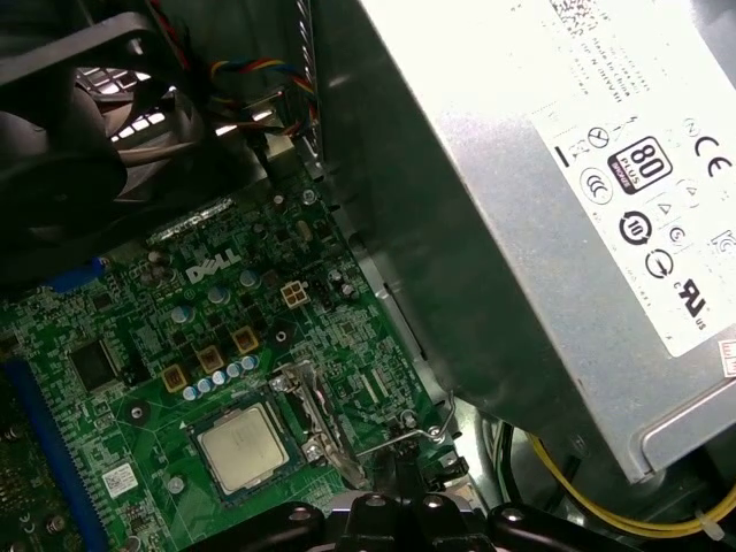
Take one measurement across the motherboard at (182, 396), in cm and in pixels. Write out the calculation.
Actual span ≈ 16.3 cm
Edges: (48, 461), (378, 303)
Apparent span = √((378 − 48)² + (461 − 303)²) = 366 px
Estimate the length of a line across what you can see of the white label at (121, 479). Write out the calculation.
Actual span ≈ 1.3 cm
Edges: (107, 487), (134, 474)
Apparent span = √((134 − 107)² + (487 − 474)²) = 30 px
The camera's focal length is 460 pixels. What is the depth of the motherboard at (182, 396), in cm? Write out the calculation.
Distance from the camera = focal length × actual span ÷ apparent span = 460 × 16.3 ÷ 366 = 20.5 cm
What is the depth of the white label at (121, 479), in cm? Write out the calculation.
Distance from the camera = focal length × actual span ÷ apparent span = 460 × 1.3 ÷ 30 = 19.9 cm
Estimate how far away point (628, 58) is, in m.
0.093
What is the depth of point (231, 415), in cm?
20.8
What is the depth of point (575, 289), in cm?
8.7
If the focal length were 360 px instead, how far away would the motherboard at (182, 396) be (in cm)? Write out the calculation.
Distance from the camera = focal length × actual span ÷ apparent span = 360 × 16.3 ÷ 366 = 16.0 cm
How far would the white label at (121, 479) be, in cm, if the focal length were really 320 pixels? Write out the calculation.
Distance from the camera = focal length × actual span ÷ apparent span = 320 × 1.3 ÷ 30 = 13.9 cm
